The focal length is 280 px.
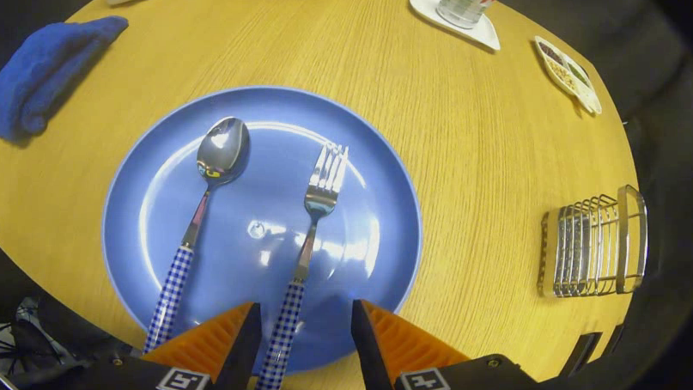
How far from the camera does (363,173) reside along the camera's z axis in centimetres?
19.8

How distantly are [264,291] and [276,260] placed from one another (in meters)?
0.025

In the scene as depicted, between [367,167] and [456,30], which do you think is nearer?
[367,167]

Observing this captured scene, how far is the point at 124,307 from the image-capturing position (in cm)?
14.0

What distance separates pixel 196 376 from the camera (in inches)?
2.37

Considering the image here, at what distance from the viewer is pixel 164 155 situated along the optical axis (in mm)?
165

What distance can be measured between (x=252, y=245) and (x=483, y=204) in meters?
0.191

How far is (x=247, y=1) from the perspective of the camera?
0.861 ft

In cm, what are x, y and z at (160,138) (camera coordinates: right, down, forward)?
(-12.7, -4.5, 16.0)

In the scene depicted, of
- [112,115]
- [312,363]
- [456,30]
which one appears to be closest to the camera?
[312,363]

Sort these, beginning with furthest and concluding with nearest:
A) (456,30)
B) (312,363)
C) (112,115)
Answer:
1. (456,30)
2. (112,115)
3. (312,363)

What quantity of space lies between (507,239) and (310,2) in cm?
38.1

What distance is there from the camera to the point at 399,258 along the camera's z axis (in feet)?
0.586

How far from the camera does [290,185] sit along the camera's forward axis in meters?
0.189

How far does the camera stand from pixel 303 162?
0.641ft

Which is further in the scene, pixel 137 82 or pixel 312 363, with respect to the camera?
pixel 137 82

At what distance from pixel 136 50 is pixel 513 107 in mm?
442

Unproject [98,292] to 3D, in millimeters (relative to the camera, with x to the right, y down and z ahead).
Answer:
(-184, 87, 138)

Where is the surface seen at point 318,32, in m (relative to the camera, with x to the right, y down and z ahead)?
(-0.025, -0.202, 0.257)

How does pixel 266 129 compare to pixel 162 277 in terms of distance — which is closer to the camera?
pixel 162 277

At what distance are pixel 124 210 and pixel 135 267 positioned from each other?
45mm

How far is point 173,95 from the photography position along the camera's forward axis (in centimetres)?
20.1

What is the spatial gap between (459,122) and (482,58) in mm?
150
